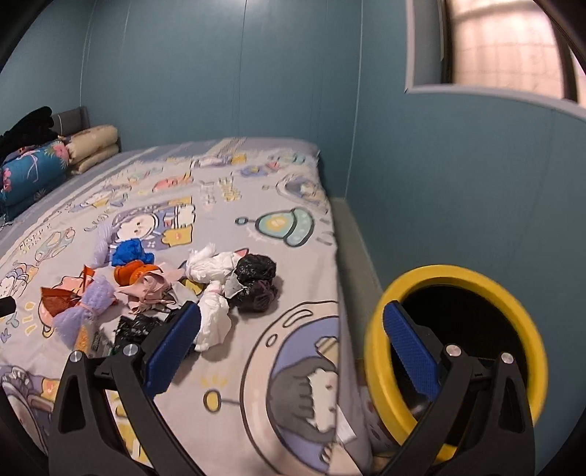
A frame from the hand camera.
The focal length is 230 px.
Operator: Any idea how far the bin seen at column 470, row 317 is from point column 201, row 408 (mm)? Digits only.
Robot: 382
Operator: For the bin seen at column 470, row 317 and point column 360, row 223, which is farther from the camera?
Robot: point column 360, row 223
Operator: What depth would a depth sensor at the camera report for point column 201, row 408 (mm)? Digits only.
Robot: 165
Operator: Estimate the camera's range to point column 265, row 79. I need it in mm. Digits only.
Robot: 1319
